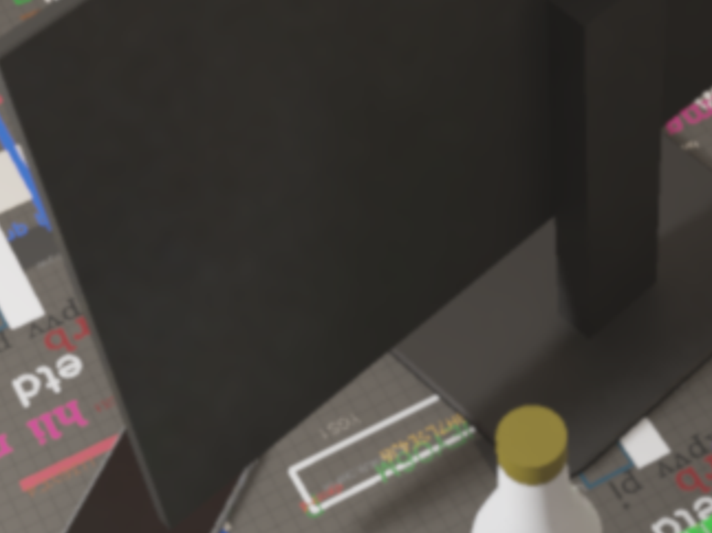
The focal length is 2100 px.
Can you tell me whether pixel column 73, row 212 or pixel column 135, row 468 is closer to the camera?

Pixel column 73, row 212.

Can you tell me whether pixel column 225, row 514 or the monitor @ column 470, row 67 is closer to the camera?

The monitor @ column 470, row 67.

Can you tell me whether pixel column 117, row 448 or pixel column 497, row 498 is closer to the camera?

Pixel column 497, row 498.

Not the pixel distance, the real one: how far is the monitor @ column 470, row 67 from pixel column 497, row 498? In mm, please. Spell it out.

One hundred ninety-seven millimetres.

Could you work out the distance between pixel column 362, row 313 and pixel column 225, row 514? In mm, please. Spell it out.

One hundred seventy-one millimetres.

